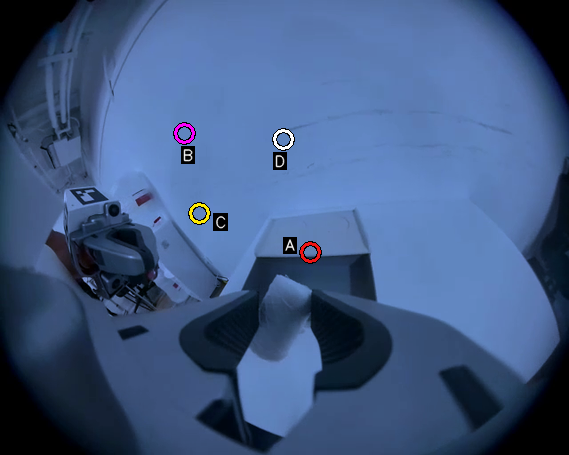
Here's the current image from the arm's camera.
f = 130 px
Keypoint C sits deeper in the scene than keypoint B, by 28.1 cm.
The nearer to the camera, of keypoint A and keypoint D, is keypoint A.
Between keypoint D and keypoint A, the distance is 34.7 cm.
